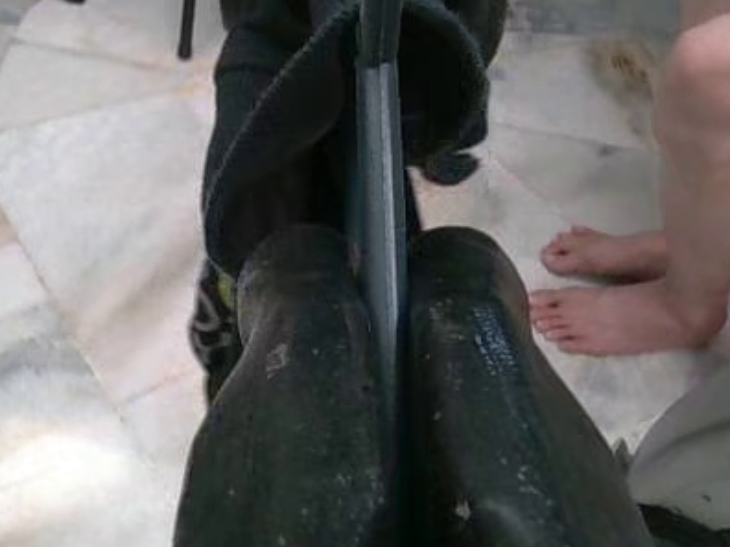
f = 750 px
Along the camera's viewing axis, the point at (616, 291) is 95.1 cm out.
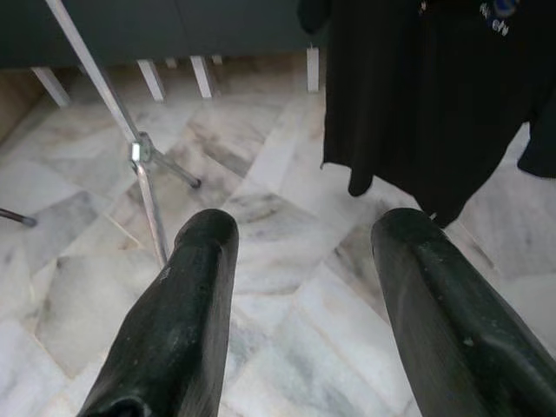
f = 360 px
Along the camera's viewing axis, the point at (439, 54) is 50.1 cm out.
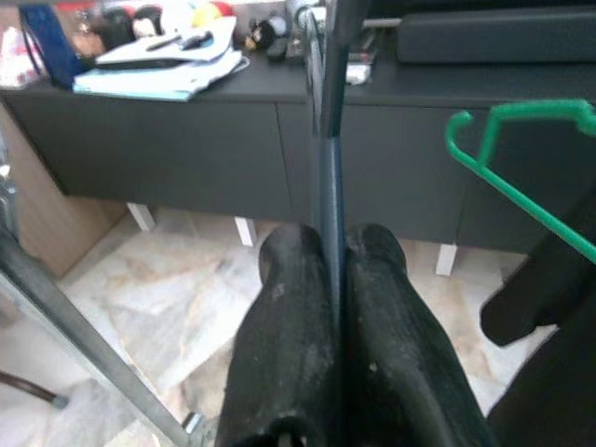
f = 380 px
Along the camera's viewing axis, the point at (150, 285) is 115.2 cm out.
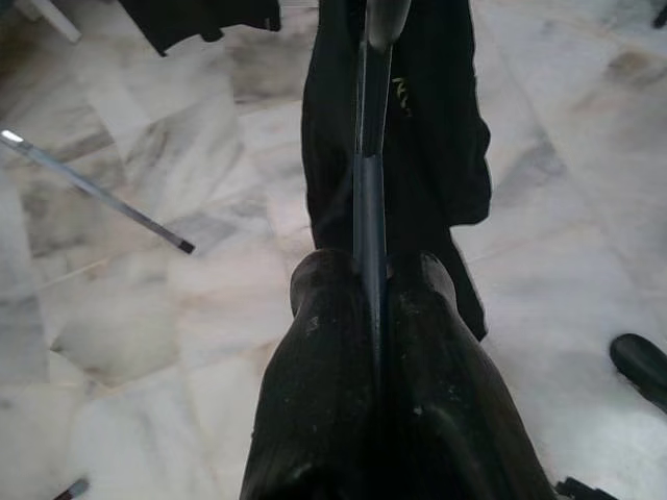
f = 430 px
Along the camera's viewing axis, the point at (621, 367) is 69.5 cm out.
